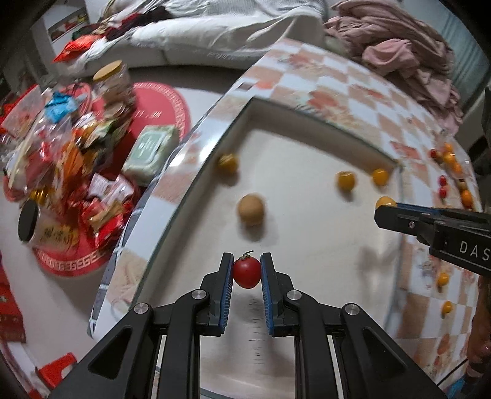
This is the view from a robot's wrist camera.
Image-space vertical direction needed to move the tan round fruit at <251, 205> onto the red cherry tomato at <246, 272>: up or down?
down
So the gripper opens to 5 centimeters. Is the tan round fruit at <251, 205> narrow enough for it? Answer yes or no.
Yes
